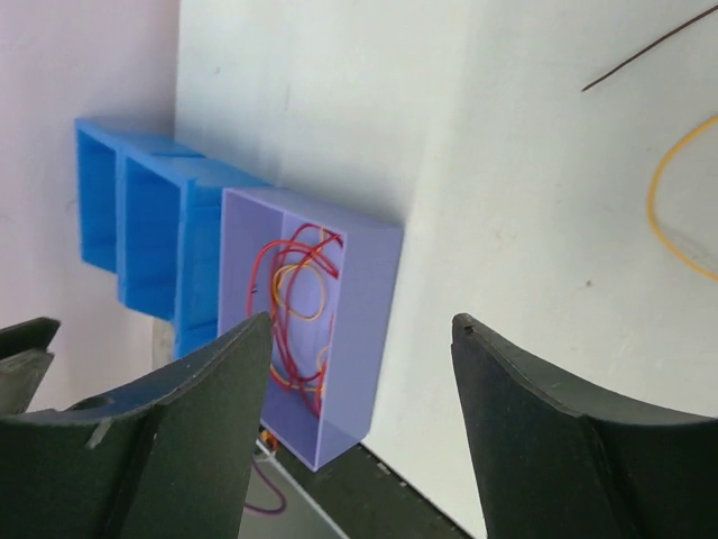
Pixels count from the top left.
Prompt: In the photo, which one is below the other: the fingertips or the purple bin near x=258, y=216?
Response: the fingertips

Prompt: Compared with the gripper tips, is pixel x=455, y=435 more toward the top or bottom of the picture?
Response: bottom

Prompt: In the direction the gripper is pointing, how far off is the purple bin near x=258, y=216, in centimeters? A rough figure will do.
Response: ~25 centimeters

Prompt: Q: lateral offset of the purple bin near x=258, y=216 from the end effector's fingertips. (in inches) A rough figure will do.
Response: left: 4 inches

